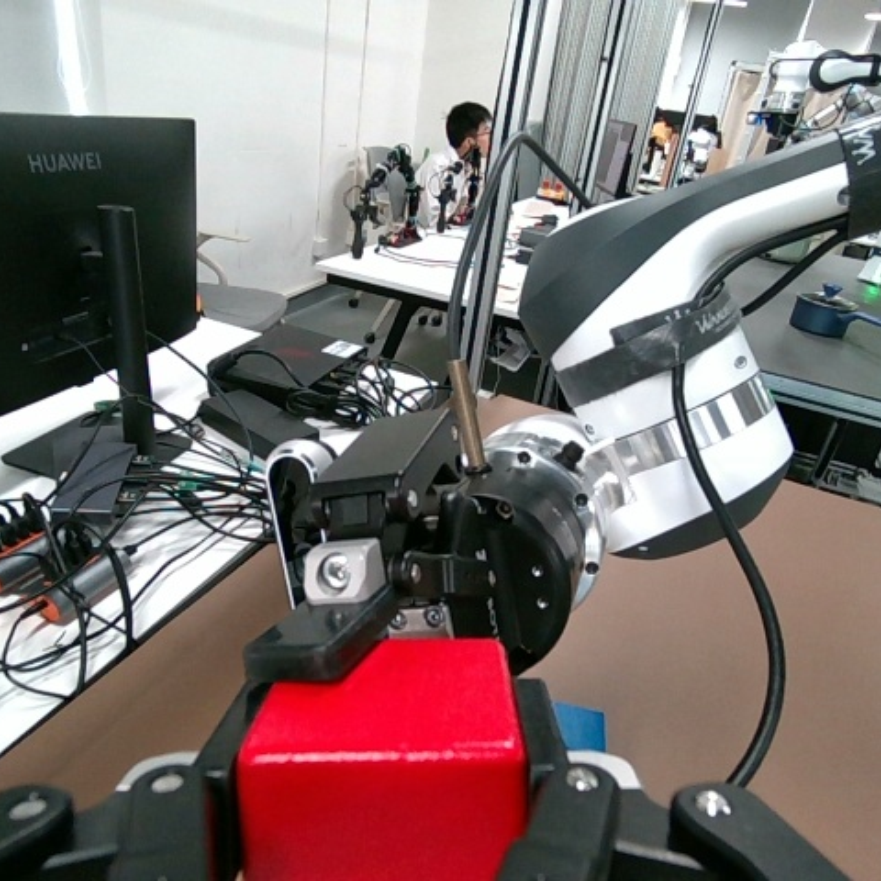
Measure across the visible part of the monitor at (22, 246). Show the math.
Actual size ≈ 33.0 cm
Opposite edges: (22, 114), (22, 406)
Size in the image = 406 − 114 = 292 px
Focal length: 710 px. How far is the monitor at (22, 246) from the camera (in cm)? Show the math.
Distance = focal length × actual size / size in the image = 710 × 33.0 / 292 = 80.2 cm
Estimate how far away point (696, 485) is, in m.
0.385
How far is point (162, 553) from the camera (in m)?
0.809
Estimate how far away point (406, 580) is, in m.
0.180
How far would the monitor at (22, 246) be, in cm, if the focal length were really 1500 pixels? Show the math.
Distance = focal length × actual size / size in the image = 1500 × 33.0 / 292 = 169.5 cm
